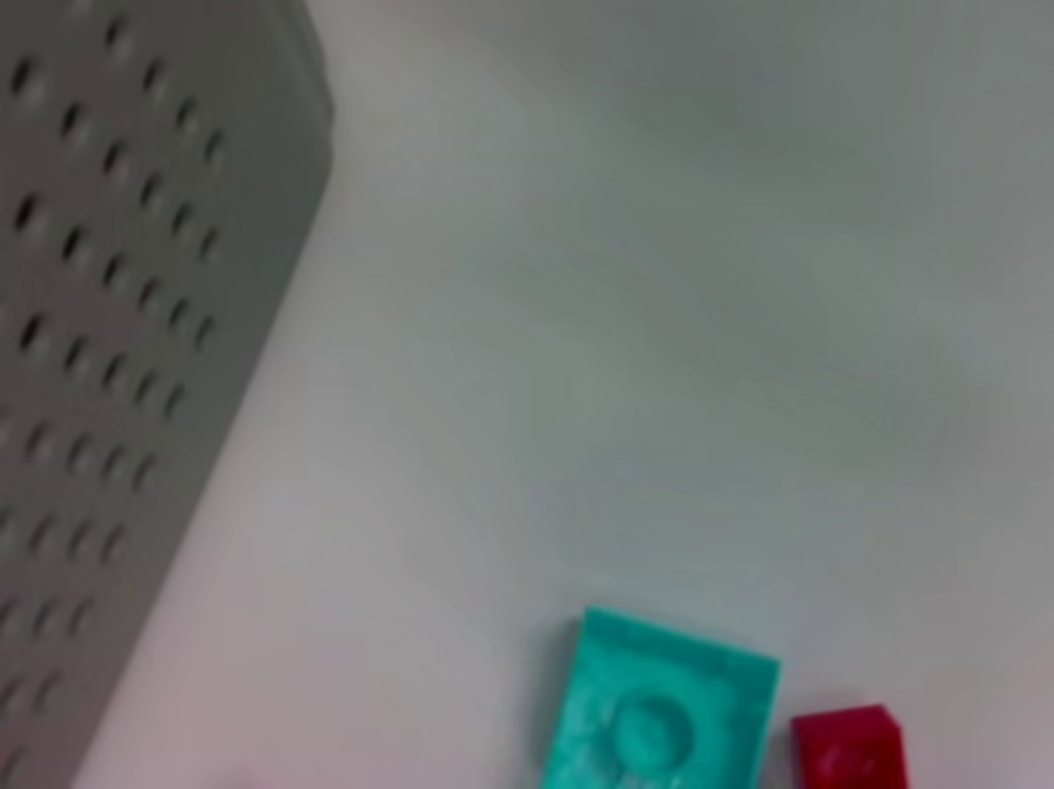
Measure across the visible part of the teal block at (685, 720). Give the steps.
Real size ≈ 3.1 cm
Endpoints: (563, 696), (765, 736)
Size in the image = √((765 − 563)² + (736 − 696)²) = 206 px
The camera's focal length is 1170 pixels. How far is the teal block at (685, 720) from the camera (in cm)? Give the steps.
Distance = focal length × real size / size in the image = 1170 × 3.1 / 206 = 17.6 cm
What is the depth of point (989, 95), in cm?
21.0
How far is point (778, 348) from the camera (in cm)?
20.0
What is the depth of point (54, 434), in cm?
13.2
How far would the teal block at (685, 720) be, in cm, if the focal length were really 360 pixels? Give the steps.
Distance = focal length × real size / size in the image = 360 × 3.1 / 206 = 5.4 cm
